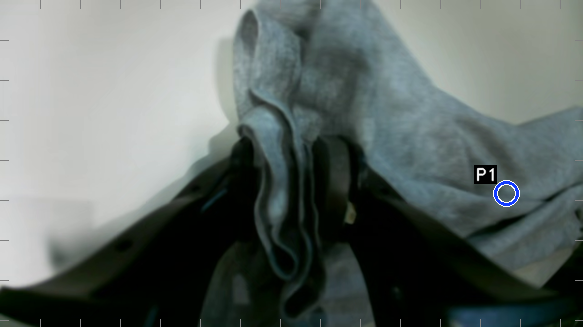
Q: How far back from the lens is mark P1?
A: 0.155 m
